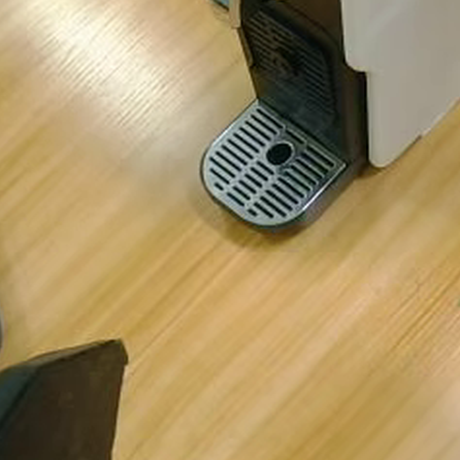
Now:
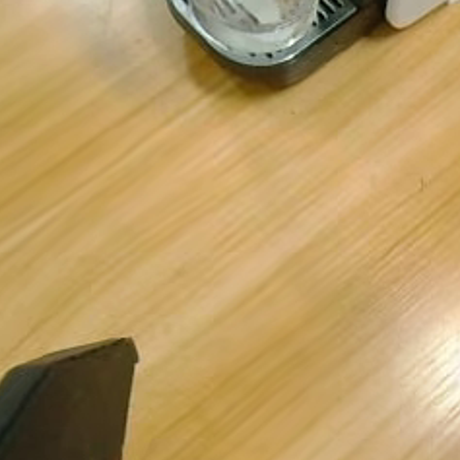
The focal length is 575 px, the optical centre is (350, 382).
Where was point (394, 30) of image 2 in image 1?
[379, 169]
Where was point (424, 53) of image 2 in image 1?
[406, 180]
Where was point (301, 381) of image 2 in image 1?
out of view
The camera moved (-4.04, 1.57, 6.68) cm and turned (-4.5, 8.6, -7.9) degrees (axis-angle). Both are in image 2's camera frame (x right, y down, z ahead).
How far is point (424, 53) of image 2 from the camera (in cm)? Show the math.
Same point in image 1: (406, 180)
Lens distortion: small
Corrected for the turn = (406, 180) rotated by (4.5, -8.6, 7.9) degrees = (351, 133)
Parallax in y = 133 − 53 = 80 px
Pixels from centre = 133 − 382 = -249 px
Depth = (focal length × move down − pixels from centre × move ahead) ÷ parallax = (575 × 1.57 − (-249) × 6.68) ÷ 80 = (902.75 − (-1663.32)) ÷ 80 = 2566.07 ÷ 80 = 32.1 cm
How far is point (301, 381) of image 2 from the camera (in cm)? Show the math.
Same point in image 1: out of view, so can't triangulate
Depth ≈ 28.7 cm
